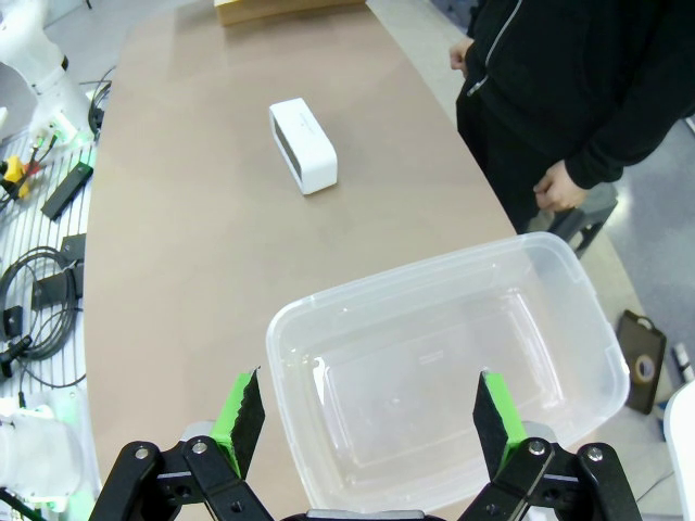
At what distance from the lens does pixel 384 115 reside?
59.5 cm

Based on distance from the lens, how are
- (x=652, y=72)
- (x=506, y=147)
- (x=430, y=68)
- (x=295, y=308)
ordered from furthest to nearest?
(x=430, y=68) > (x=506, y=147) > (x=652, y=72) > (x=295, y=308)

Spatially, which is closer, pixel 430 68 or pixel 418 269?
pixel 418 269

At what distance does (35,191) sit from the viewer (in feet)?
2.373

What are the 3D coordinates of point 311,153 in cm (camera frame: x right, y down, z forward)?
(-4.5, -14.4, 47.1)

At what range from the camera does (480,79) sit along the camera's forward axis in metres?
0.658

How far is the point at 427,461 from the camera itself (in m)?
0.380

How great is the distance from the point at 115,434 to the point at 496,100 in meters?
0.770

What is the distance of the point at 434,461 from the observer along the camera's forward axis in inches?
14.93

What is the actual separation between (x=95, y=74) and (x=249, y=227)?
259.0 centimetres

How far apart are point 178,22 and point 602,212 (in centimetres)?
139.5

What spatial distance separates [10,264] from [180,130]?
0.510 metres

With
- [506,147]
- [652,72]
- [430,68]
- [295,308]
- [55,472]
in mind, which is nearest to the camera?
[295,308]

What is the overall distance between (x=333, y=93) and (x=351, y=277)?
33.9 cm

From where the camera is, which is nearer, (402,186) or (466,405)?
(466,405)

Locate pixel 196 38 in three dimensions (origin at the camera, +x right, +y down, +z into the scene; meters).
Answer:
(-0.335, -0.511, 0.720)

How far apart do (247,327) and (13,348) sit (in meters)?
0.514

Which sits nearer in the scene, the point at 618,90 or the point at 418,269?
the point at 418,269

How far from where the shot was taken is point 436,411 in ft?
1.322

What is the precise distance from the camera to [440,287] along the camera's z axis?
409 mm

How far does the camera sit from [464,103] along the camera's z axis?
74.4 cm

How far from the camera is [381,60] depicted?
664 mm

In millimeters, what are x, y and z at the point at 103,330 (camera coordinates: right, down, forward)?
(-316, 78, 439)
